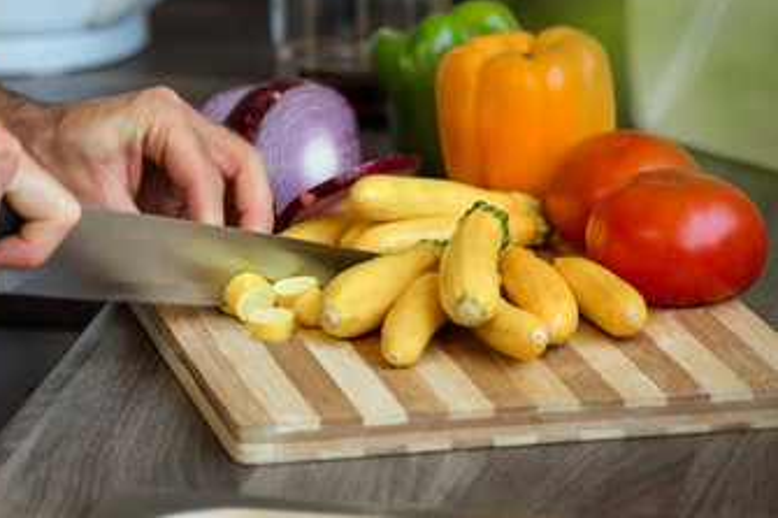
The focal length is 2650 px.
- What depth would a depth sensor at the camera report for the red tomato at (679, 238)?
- About 1.16 meters
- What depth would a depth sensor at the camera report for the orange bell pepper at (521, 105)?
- About 1.30 meters
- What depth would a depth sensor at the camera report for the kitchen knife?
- About 1.15 meters
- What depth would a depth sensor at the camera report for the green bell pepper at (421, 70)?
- About 1.40 meters
